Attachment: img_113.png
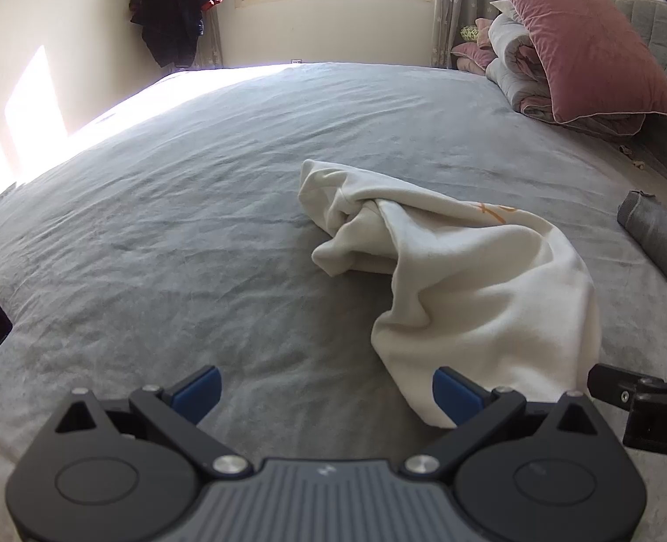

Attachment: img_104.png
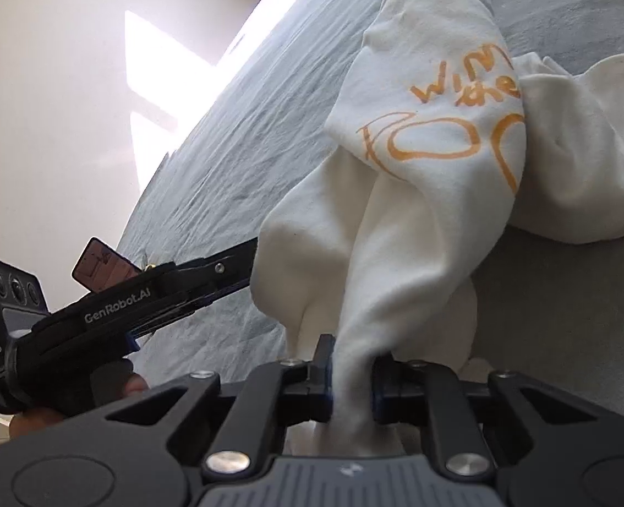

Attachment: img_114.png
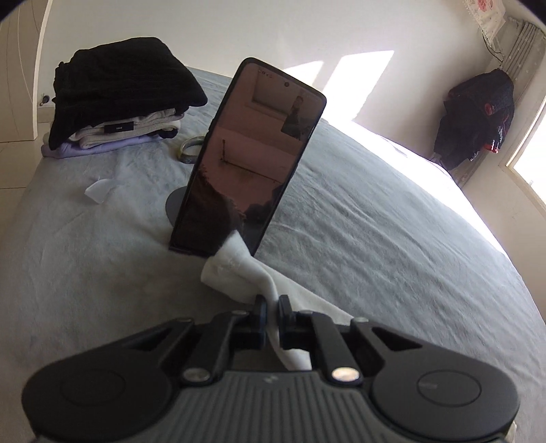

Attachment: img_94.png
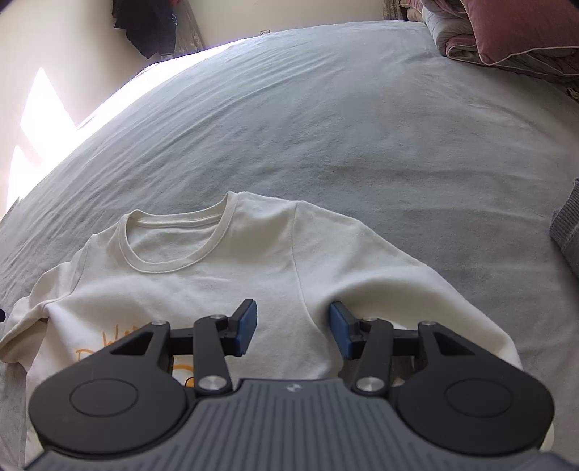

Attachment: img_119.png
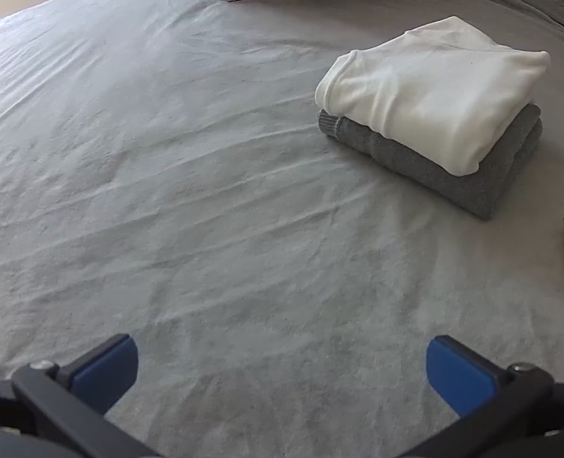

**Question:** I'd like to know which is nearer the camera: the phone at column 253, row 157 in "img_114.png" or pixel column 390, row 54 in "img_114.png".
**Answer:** It looks like the phone at column 253, row 157 in "img_114.png" is nearer.

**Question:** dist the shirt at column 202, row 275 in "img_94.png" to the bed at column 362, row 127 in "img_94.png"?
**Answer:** Around 0.253 m, point to point.

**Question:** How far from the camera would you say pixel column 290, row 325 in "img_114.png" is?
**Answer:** It's 0.105 m away.

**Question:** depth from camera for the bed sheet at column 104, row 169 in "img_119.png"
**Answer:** Approximately 0.457 m.

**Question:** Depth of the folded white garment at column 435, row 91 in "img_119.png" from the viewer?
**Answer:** Approximately 0.349 m.

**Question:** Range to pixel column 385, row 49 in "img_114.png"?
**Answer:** Approximately 1.180 m.

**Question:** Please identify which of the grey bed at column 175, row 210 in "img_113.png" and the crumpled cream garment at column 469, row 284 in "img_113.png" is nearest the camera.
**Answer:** The crumpled cream garment is closer to the camera.

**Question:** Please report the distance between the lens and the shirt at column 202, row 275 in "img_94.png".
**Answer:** 0.214 m from the camera.

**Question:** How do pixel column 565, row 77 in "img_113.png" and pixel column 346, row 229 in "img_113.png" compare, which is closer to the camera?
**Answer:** The nearer one is pixel column 346, row 229 in "img_113.png".

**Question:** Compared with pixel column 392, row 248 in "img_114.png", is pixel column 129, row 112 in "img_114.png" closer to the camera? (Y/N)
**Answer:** Y

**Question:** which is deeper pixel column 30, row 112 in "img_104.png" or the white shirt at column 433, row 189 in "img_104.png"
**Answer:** Pixel column 30, row 112 in "img_104.png" sits farther back.

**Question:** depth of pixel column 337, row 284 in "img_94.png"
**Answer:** The depth is 0.157 m.

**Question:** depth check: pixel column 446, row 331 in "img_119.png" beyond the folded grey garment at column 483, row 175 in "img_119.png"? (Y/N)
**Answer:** N

